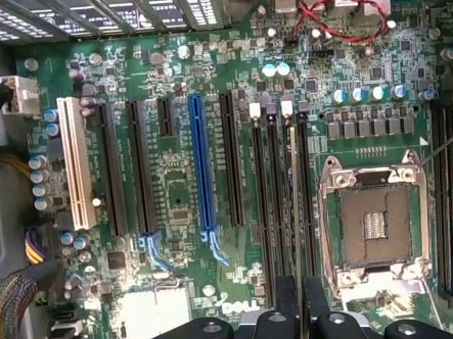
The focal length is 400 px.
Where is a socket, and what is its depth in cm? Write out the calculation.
Pixel: (375, 223)
Edges: (374, 187), (378, 267)
Span in the image = √((378 - 374)² + (267 - 187)²) = 80 px
Physical span ≈ 5.8 cm
Distance = focal length · physical span / span in the image = 400 · 5.8 / 80 = 29.0 cm
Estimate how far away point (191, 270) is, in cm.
28.5
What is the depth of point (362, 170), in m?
0.28
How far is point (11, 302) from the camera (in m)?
0.20
